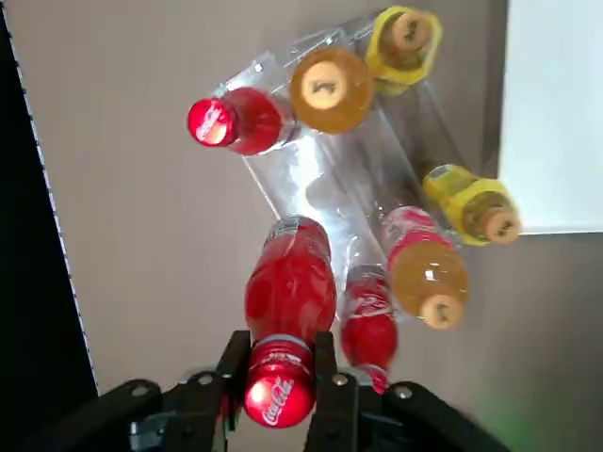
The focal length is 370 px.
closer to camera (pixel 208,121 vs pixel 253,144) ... pixel 208,121
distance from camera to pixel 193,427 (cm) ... 8.0
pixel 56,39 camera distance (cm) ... 54.7
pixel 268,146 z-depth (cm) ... 28.1
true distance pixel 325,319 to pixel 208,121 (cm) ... 12.7
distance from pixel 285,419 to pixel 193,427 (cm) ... 5.4
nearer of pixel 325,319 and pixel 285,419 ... pixel 285,419
